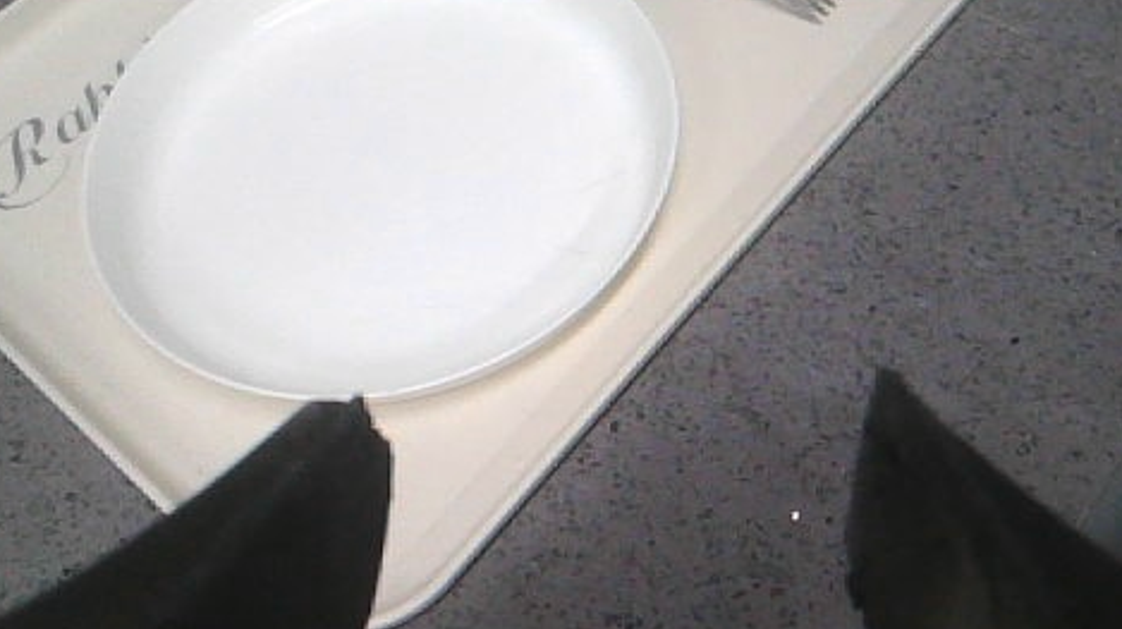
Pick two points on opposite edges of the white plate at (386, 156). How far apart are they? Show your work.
Actual size: about 18.2 cm
Edge pixels: (89, 159), (673, 159)
Size in pixels = 673 - 89 = 584 px
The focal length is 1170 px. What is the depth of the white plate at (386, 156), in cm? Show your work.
Distance from the camera = focal length * actual size / size in pixels = 1170 * 18.2 / 584 = 36.5 cm
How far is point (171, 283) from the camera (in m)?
0.357
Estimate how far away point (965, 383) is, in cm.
32.6
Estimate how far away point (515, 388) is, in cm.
33.3
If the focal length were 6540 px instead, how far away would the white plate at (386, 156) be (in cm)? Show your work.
Distance from the camera = focal length * actual size / size in pixels = 6540 * 18.2 / 584 = 203.8 cm
